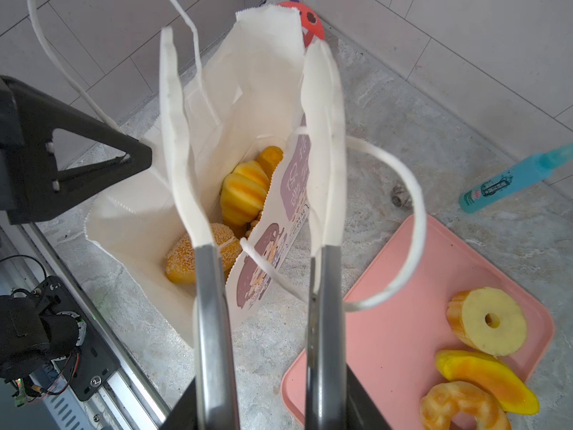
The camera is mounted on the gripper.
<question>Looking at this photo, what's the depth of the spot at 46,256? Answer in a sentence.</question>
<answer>The camera is separated from the spot at 46,256 by 41.3 centimeters.</answer>
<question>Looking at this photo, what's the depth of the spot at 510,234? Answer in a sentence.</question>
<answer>The camera is separated from the spot at 510,234 by 44.4 centimeters.</answer>
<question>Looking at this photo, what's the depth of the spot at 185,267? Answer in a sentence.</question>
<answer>The camera is separated from the spot at 185,267 by 25.2 centimeters.</answer>
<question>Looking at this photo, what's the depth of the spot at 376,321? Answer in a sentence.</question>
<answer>The camera is separated from the spot at 376,321 by 39.1 centimeters.</answer>
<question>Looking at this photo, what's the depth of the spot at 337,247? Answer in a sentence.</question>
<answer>The camera is separated from the spot at 337,247 by 7.3 centimeters.</answer>
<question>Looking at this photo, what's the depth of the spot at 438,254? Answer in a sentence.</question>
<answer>The camera is separated from the spot at 438,254 by 42.6 centimeters.</answer>
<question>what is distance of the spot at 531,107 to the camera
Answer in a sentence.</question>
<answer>Looking through the camera, the spot at 531,107 is about 44.0 centimeters away.</answer>
